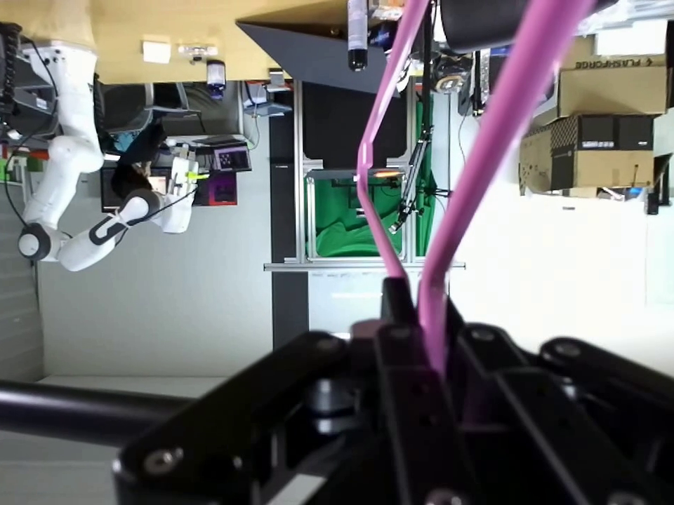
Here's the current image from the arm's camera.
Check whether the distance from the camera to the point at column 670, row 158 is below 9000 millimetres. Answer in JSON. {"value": true}
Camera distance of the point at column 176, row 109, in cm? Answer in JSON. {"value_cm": 353.9}
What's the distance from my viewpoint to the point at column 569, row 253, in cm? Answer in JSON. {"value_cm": 411.7}
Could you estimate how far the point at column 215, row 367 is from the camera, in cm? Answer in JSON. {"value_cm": 432.6}
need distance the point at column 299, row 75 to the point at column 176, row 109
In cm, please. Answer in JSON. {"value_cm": 191.2}
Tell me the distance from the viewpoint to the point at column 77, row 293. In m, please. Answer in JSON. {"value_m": 4.371}
